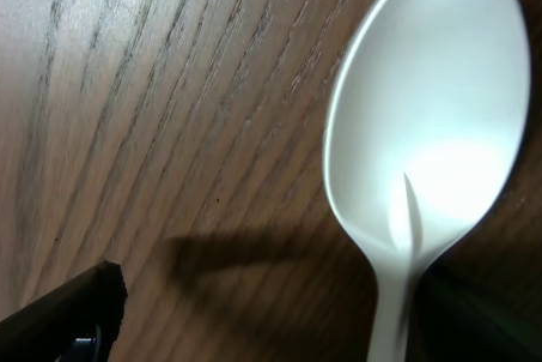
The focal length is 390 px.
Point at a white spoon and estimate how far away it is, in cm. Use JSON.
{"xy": [427, 109], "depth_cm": 8.1}
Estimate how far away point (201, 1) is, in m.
0.086
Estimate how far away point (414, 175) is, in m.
0.085
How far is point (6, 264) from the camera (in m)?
0.121
